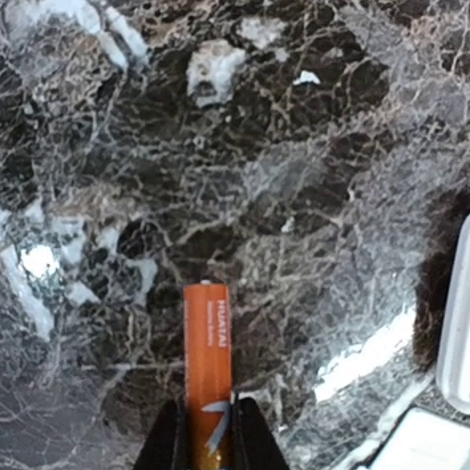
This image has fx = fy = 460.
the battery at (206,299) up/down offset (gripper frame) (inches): up 0.9
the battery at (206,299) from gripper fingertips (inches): 1.1
